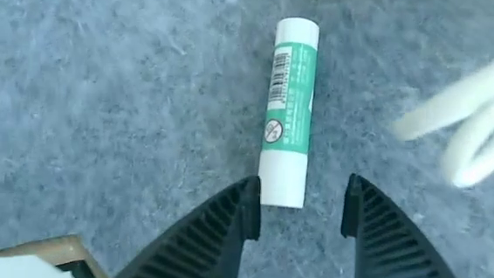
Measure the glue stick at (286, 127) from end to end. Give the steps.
True size ≈ 8.2 cm
Endpoints: (279, 206), (296, 17)
Size in pixels = sqrt((296 - 279)^2 + (206 - 17)^2) = 190 px
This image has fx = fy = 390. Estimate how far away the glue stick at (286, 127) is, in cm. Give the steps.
Depth = focal length * true size / size in pixels = 390 * 8.2 / 190 = 16.8 cm
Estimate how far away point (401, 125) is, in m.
0.167
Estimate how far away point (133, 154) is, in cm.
18.6
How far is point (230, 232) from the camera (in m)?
0.101
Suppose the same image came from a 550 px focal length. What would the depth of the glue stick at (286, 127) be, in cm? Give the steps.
Depth = focal length * true size / size in pixels = 550 * 8.2 / 190 = 23.7 cm
